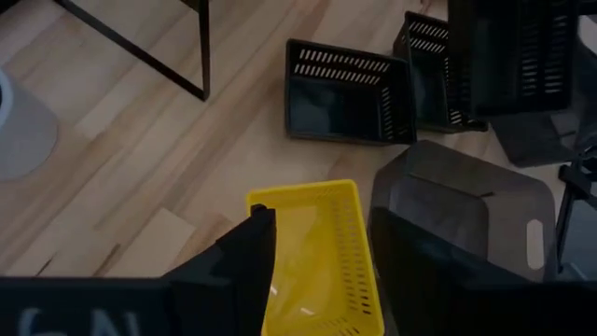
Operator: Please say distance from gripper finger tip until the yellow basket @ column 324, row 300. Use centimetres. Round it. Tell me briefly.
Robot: 25 centimeters.
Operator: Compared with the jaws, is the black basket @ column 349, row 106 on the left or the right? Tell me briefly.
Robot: My answer: right.
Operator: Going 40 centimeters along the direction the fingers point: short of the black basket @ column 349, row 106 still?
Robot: no
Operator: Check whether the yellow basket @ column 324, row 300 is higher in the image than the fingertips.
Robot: No.
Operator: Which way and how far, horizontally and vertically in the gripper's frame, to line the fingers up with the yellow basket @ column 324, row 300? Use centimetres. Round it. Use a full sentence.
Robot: Move the gripper 2 centimeters to the right and 19 centimeters down.
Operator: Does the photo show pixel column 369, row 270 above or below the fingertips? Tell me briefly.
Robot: In the photo, pixel column 369, row 270 is below the fingertips.
